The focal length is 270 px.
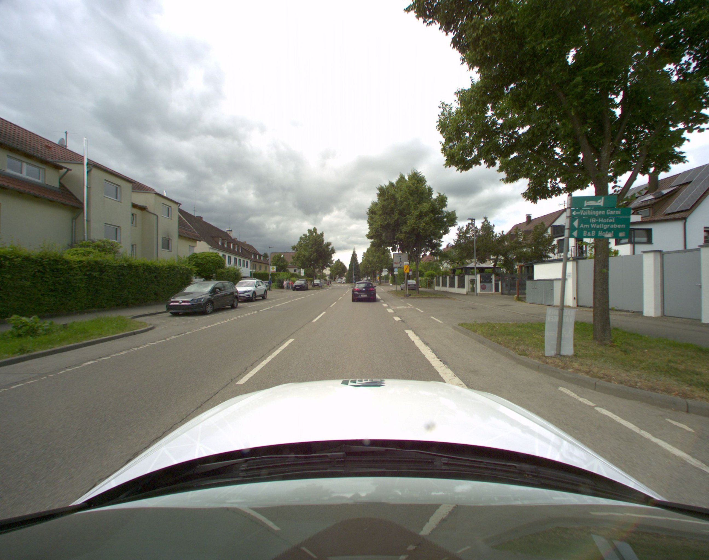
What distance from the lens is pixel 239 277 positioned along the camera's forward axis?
26.9 m

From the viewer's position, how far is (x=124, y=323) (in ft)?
28.4

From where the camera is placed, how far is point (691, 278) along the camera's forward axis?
8.07 metres

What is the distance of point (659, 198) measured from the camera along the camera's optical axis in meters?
23.6

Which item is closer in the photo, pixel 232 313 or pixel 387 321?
pixel 387 321

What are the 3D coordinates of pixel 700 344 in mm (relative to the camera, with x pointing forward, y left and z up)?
(5269, -6770, -1306)

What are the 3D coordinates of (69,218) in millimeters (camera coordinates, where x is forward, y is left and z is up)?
(15746, 17240, 3535)

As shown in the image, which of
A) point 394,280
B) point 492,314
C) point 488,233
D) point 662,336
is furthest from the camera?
point 394,280

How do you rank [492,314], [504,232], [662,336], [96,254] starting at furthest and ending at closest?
1. [504,232]
2. [96,254]
3. [492,314]
4. [662,336]

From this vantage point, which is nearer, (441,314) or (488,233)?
(441,314)

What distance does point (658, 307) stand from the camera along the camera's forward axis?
8.93m

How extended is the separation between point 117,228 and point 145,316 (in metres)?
10.3

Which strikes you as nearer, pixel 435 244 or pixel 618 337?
pixel 618 337

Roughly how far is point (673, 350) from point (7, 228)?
2461 centimetres

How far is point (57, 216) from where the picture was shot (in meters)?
15.1

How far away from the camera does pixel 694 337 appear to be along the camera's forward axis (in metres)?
5.92

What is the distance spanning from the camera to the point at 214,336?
7346 millimetres

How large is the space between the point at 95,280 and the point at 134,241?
10.3 meters

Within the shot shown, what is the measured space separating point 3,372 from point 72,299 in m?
9.23

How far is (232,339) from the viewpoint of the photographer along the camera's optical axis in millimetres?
6784

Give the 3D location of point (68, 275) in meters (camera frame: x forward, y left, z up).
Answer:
(11.06, 12.12, 0.13)

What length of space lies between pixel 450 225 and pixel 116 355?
21850 mm

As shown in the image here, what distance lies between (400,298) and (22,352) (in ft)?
61.4
